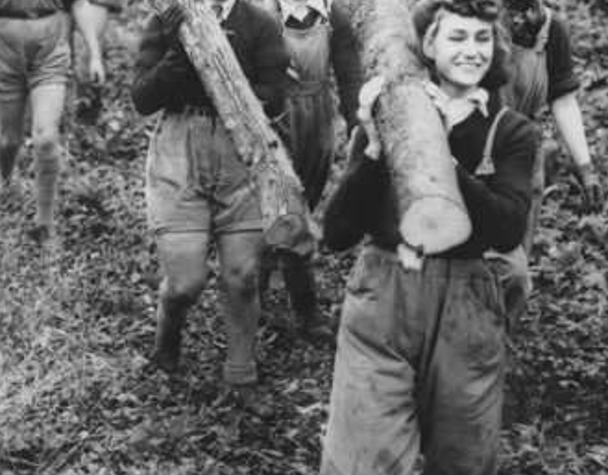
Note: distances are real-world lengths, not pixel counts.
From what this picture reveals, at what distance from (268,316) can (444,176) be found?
9.30 ft

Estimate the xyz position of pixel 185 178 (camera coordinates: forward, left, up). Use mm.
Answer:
(5549, 520, 260)

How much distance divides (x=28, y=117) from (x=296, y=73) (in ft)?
13.1

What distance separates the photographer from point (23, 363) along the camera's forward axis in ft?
18.3

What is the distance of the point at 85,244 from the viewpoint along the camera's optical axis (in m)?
7.41

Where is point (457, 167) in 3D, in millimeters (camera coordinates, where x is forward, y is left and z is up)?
(4042, -485, 223)

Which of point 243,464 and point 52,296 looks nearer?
point 243,464

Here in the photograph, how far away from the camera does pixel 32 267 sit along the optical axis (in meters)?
6.94

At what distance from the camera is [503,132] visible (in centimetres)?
416

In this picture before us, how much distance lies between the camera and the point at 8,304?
6249mm

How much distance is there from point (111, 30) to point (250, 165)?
18.6ft

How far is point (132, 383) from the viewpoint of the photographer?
589 cm

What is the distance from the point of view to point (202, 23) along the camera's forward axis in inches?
221

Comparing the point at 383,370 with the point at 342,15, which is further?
the point at 342,15

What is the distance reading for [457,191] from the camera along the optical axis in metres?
3.93

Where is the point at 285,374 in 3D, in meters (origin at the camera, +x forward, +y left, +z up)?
(6.17, 0.09, -0.66)

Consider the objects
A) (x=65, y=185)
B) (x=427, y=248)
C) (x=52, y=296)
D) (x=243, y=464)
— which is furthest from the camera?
(x=65, y=185)

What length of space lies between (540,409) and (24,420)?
2305mm

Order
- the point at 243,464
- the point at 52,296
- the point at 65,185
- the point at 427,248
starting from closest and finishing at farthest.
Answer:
1. the point at 427,248
2. the point at 243,464
3. the point at 52,296
4. the point at 65,185

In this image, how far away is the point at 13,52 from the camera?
7.23m

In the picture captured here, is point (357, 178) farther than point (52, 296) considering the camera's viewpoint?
No

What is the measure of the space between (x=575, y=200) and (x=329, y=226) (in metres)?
3.80

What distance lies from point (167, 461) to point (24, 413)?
0.66 m
